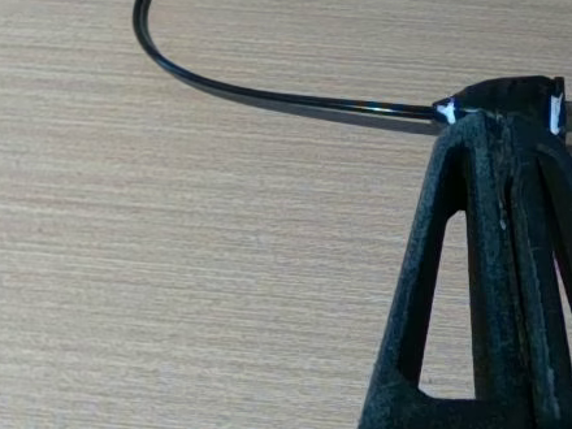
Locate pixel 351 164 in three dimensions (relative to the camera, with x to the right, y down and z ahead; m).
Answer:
(0.022, -0.017, 0.280)

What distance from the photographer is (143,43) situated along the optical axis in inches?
12.77

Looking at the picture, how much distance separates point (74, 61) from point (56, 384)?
13.1 centimetres

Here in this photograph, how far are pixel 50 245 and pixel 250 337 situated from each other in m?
0.074

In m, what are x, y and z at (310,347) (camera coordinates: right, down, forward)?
(0.008, 0.038, 0.242)

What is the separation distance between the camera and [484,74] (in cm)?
29.7

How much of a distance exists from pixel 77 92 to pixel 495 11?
0.159 m

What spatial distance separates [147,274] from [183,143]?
0.053 m

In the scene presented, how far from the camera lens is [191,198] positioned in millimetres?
279

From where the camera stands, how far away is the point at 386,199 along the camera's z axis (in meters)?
0.269

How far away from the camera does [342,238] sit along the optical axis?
0.262 metres

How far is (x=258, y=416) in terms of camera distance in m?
0.232

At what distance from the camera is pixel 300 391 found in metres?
0.234

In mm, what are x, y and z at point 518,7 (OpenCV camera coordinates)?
(91, -82, 315)

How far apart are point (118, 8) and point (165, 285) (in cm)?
13.3

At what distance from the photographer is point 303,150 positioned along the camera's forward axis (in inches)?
11.24

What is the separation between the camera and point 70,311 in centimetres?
26.0
